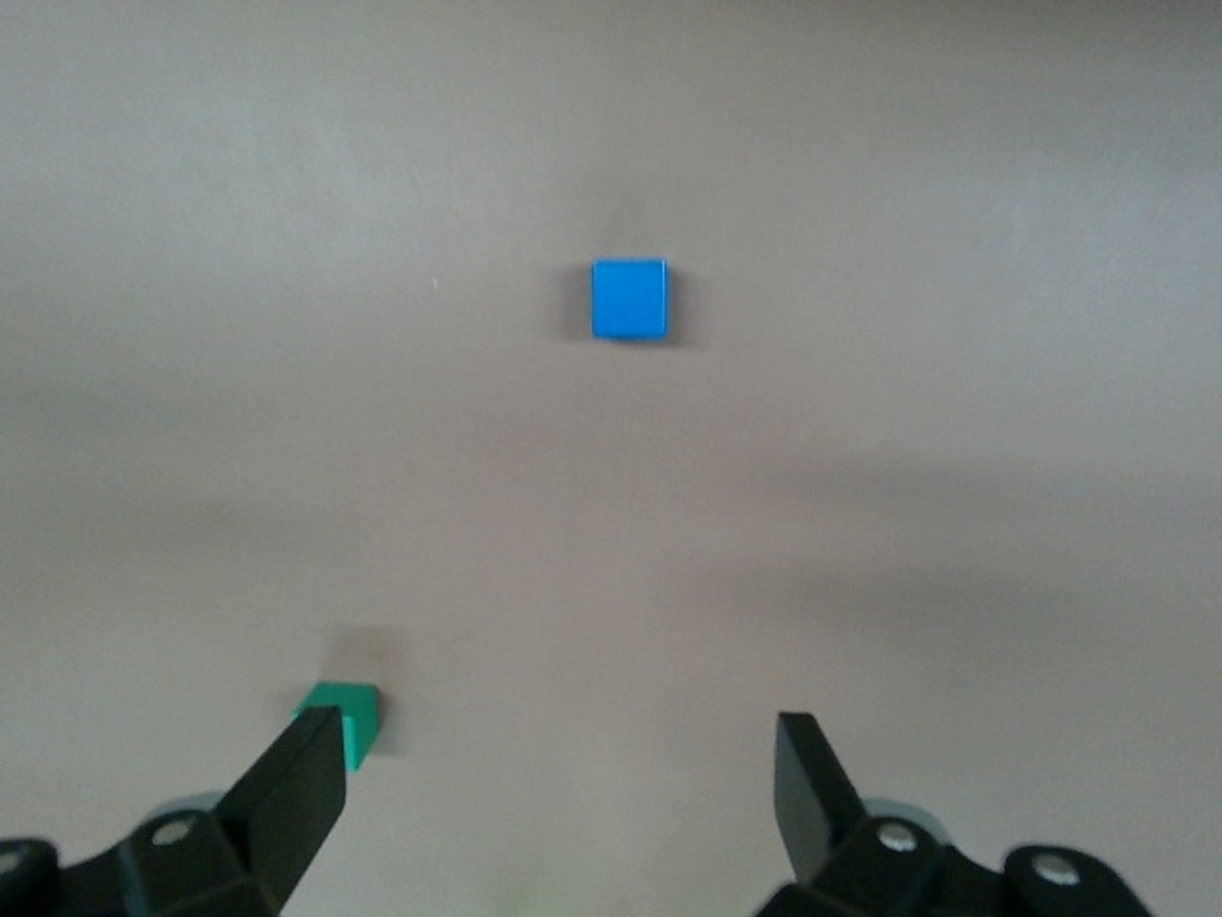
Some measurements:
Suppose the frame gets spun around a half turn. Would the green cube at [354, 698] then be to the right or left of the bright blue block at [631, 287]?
Right.
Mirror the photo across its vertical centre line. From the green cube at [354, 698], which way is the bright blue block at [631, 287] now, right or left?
Left.
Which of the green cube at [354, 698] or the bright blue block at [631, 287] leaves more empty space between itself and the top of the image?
The green cube.
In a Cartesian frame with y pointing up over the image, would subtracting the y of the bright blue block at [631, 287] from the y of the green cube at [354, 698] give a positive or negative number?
Negative.
